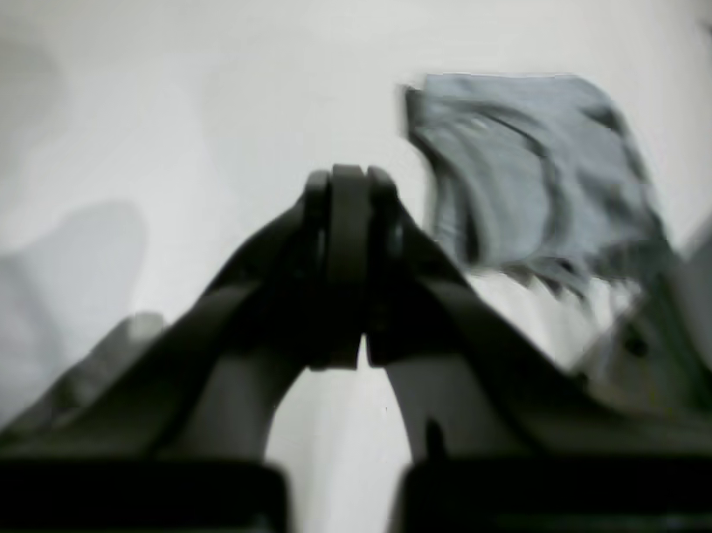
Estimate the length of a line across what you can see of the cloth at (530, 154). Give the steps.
True span ≈ 20.0 cm
Endpoints: (512, 77), (562, 287)
Span in the image = √((562 - 512)² + (287 - 77)²) = 216 px
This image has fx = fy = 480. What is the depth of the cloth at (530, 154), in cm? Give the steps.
Distance from the camera = focal length · true span / span in the image = 480 · 20.0 / 216 = 44.4 cm
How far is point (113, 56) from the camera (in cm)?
25.7
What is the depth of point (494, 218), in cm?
37.5
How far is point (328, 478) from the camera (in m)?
0.281
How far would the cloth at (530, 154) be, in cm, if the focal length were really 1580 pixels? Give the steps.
Distance from the camera = focal length · true span / span in the image = 1580 · 20.0 / 216 = 146.3 cm
